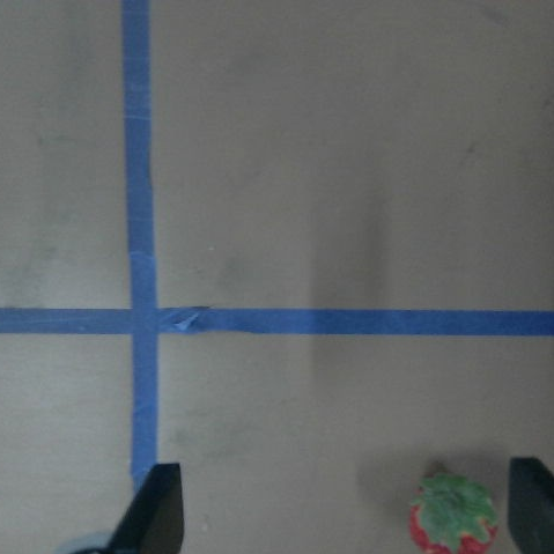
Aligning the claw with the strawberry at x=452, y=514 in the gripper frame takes 4.2 cm right and 3.0 cm down.
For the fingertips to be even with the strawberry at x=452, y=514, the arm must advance 3.1 cm.
